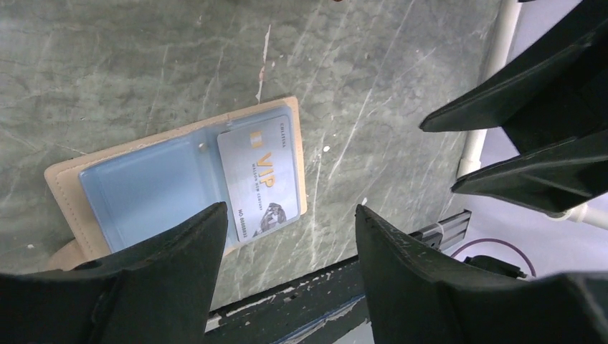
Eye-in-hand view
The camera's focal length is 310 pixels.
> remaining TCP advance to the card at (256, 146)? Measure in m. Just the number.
0.068
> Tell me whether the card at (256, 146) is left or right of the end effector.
left
